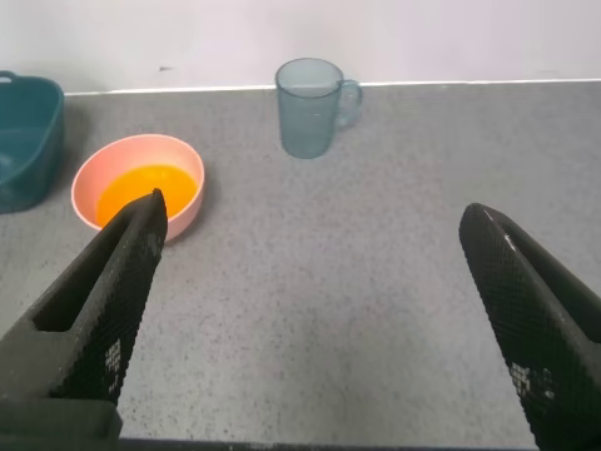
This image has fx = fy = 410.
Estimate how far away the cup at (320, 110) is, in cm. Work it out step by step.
Actual size ≈ 12.1 cm
Endpoints: (315, 59), (325, 152)
Apparent size = √((325 − 315)² + (152 − 59)²) = 94 px
Distance from the camera = focal length × actual size / apparent size = 410 × 12.1 / 94 = 52.8 cm
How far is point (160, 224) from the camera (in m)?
0.119
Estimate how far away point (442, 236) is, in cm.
49.4
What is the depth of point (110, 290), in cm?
8.6
